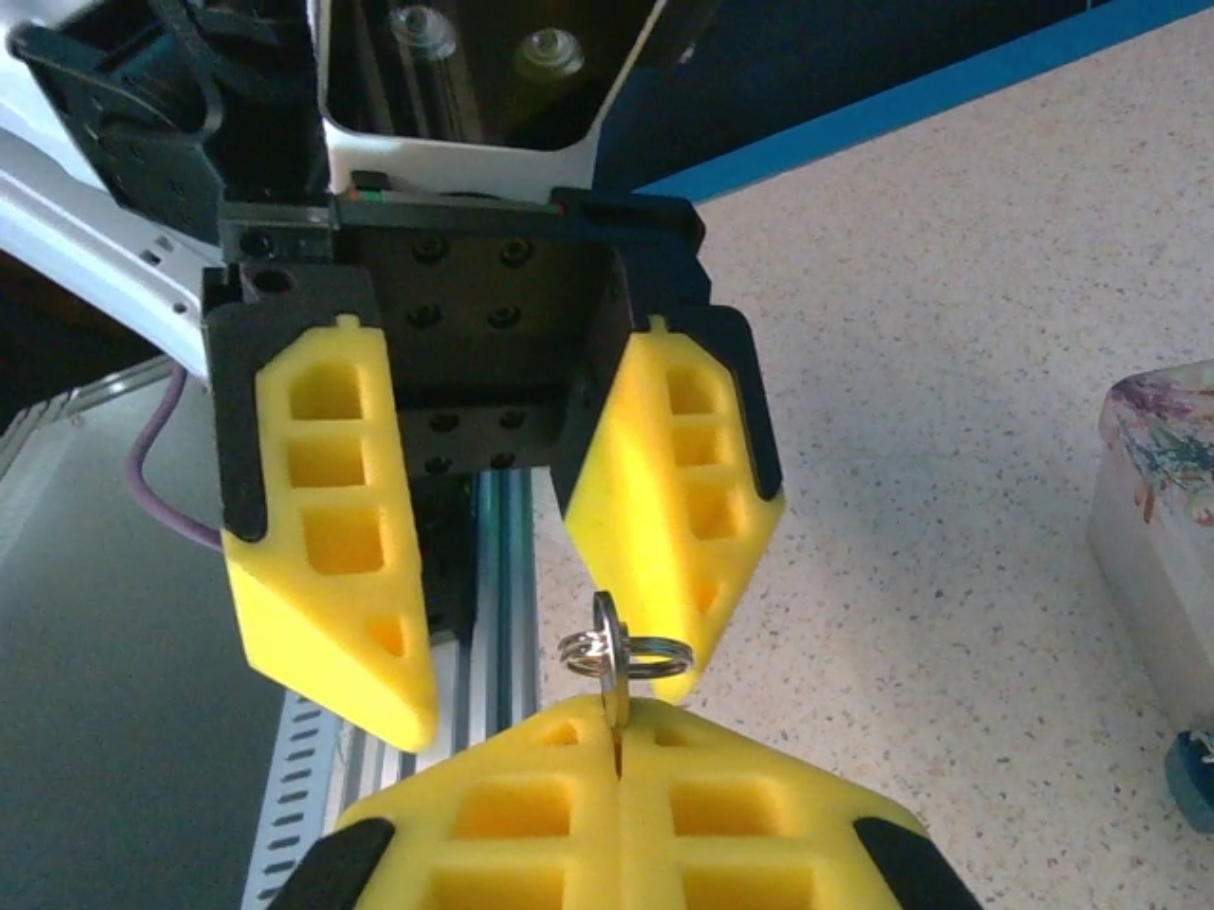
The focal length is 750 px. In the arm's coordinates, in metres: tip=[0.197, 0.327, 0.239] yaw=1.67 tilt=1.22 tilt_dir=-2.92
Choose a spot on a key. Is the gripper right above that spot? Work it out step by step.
Key: pixel (611, 689)
Spot straight below the gripper: (620, 738)
Error right in the image ~ 0.004 m
Error up in the image ~ 0.001 m
Image right, in the arm's axes = (cos(yaw), sin(yaw)) = (cos(1.67), sin(1.67)) = (-0.099, 0.995)
Image up, in the arm's axes = (-sin(yaw), cos(yaw)) = (-0.995, -0.099)
Move = error right * image right + error up * image up = 0.004 * (-0.099, 0.995) + 0.001 * (-0.995, -0.099) = (-0.001, 0.004) m
Target = tip + move = (0.197, 0.327) + (-0.001, 0.004) = (0.196, 0.331) m
Distance to move = sqrt((-0.001)**2 + 0.004**2) = 0.004 m
Lined up (within 0.02 m)? 0.004 < 0.02, so yes
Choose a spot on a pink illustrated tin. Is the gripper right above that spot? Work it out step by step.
Pink illustrated tin: pixel (1161, 509)
Spot straight below the gripper: (620, 738)
Error right in the image ~ 0.134 m
Error up in the image ~ 0.107 m
Image right, in the arm's axes = (cos(yaw), sin(yaw)) = (cos(1.67), sin(1.67)) = (-0.099, 0.995)
Image up, in the arm's axes = (-sin(yaw), cos(yaw)) = (-0.995, -0.099)
Move = error right * image right + error up * image up = 0.134 * (-0.099, 0.995) + 0.107 * (-0.995, -0.099) = (-0.120, 0.123) m
Target = tip + move = (0.197, 0.327) + (-0.120, 0.123) = (0.077, 0.450) m
Distance to move = sqrt((-0.120)**2 + 0.123**2) = 0.172 m
Lined up (within 0.02 m)? 0.172 >= 0.02, so no
